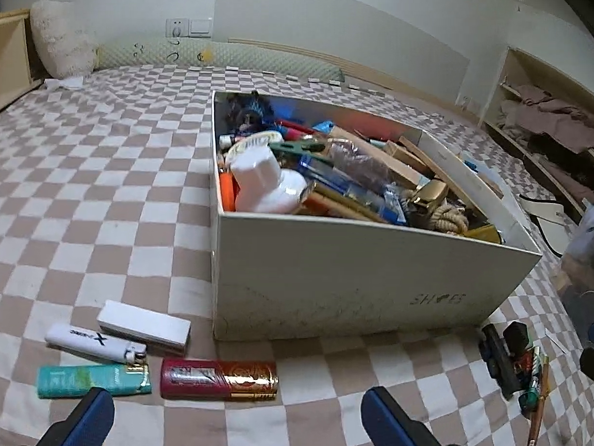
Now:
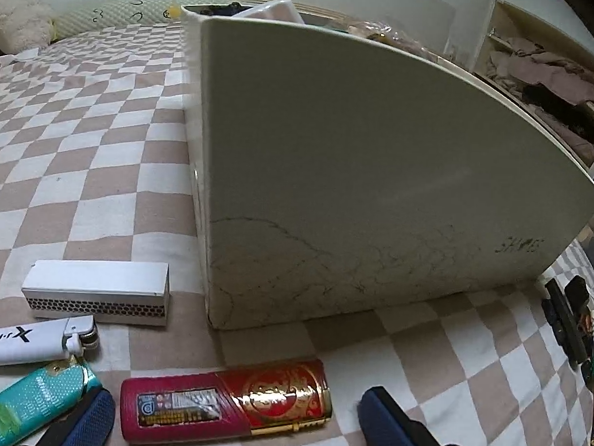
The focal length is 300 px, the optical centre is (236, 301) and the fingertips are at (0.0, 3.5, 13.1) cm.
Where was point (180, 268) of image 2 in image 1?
[199, 301]
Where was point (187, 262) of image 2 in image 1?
[203, 298]
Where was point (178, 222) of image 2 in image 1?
[200, 271]
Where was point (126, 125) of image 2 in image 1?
[165, 185]
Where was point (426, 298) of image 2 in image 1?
[359, 333]
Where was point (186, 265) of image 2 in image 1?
[202, 299]
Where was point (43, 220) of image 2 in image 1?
[107, 257]
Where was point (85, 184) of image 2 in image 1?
[136, 234]
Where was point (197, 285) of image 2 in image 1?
[208, 313]
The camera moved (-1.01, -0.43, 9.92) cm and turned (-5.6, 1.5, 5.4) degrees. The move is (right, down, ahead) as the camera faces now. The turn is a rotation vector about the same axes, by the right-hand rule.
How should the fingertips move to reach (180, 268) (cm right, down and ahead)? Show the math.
Same point in image 1: (199, 301)
Lens distortion: small
Without the rotation = (199, 301) rotated by (5.6, -1.5, -5.4) degrees = (190, 275)
Parallax in x = 190 - 180 = 10 px
Pixels from centre = 190 - 236 = -46 px
Depth = (focal length * move right - pixels from centre * move ahead) / parallax = (300 * (-1.01) - (-46) * 9.92) / 10 = (-303 - (-456.32)) / 10 = 153.32 / 10 = 15.3 cm
Right of the camera = (x - centre x) * depth / focal length = (180 - 236) * 15.3 / 300 = -2.9 cm
Down from the camera = (y - centre y) * depth / focal length = (268 - 301) * 15.3 / 300 = -1.7 cm
From the fingertips = (right, down, depth) - fingertips = (-2.9, -1.7, 15.3) - (0.0, 3.5, 13.1) = (-2.9, -5.2, 2.2) cm
Between the fingers? no
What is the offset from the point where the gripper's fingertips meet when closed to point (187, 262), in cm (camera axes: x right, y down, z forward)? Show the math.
Same point in image 1: (203, 298)
Lens distortion: small
Without the rotation = (203, 298) rotated by (5.6, -1.5, -5.4) degrees = (193, 272)
Parallax in y = 272 - 262 = 10 px
Pixels from centre = 272 - 301 = -29 px
Depth = (focal length * move down - pixels from centre * move ahead) / parallax = (300 * (-0.43) - (-29) * 9.92) / 10 = (-129 - (-287.68)) / 10 = 158.68 / 10 = 15.9 cm
Right of the camera = (x - centre x) * depth / focal length = (187 - 236) * 15.9 / 300 = -2.6 cm
Down from the camera = (y - centre y) * depth / focal length = (262 - 301) * 15.9 / 300 = -2.1 cm
From the fingertips = (right, down, depth) - fingertips = (-2.6, -2.1, 15.9) - (0.0, 3.5, 13.1) = (-2.6, -5.6, 2.8) cm
Between the fingers? no
